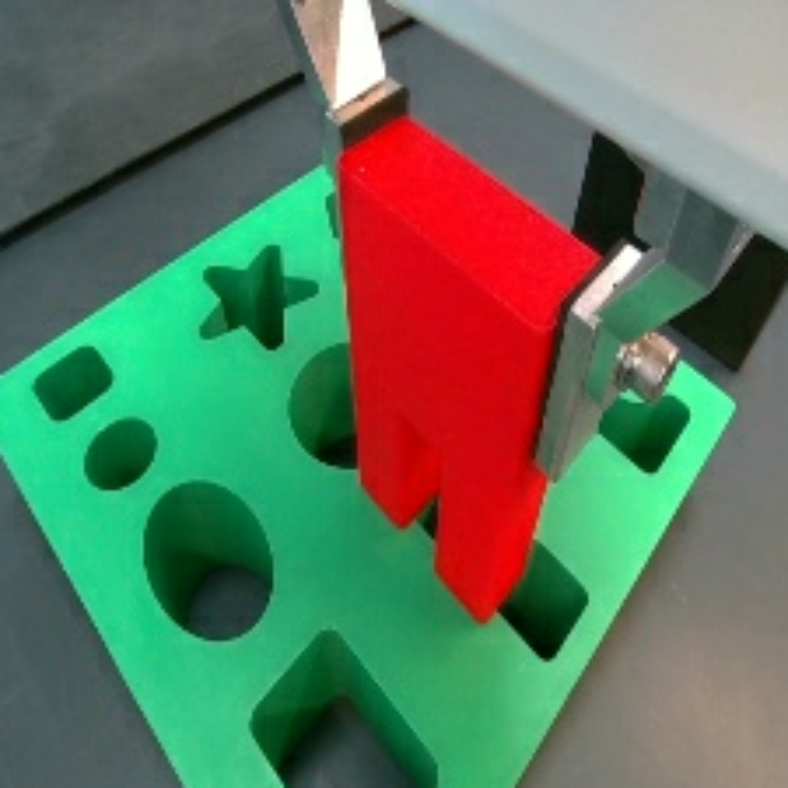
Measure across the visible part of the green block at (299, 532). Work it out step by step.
Real size ≈ 24.1 cm
Endpoints: (20, 369), (570, 691)
Size in the image = sqrt((570 - 20)^2 + (691 - 369)^2) = 637 px
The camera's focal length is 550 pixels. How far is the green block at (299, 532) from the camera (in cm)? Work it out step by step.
Distance from the camera = focal length * real size / size in the image = 550 * 24.1 / 637 = 20.8 cm
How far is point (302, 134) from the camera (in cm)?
41.7
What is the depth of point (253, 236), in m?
0.279
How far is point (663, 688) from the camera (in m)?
0.229
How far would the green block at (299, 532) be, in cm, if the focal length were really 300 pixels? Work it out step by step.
Distance from the camera = focal length * real size / size in the image = 300 * 24.1 / 637 = 11.4 cm
